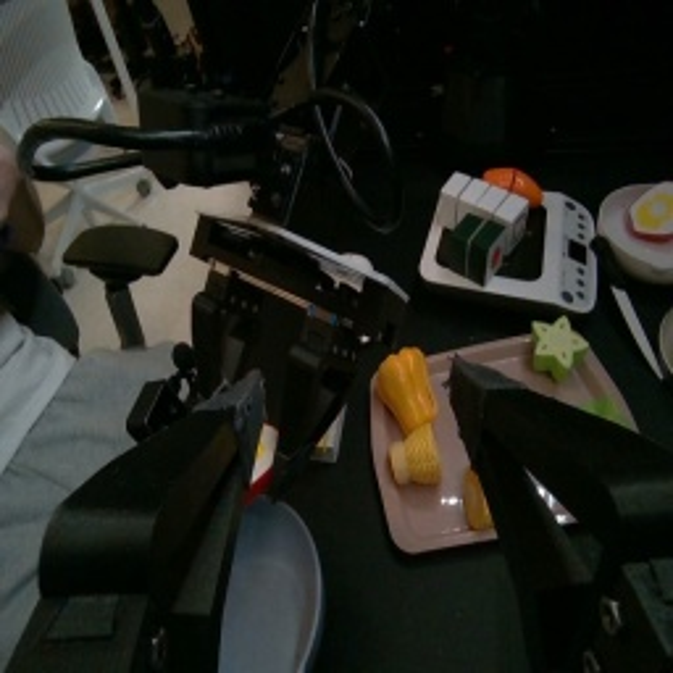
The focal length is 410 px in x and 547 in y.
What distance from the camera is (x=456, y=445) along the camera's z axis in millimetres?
426

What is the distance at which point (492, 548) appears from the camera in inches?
14.48
